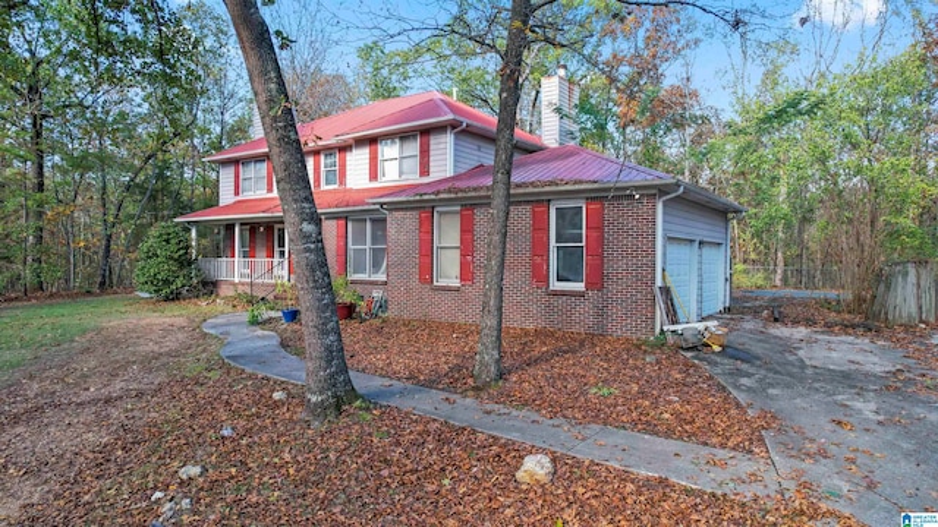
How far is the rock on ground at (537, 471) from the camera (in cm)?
376.8
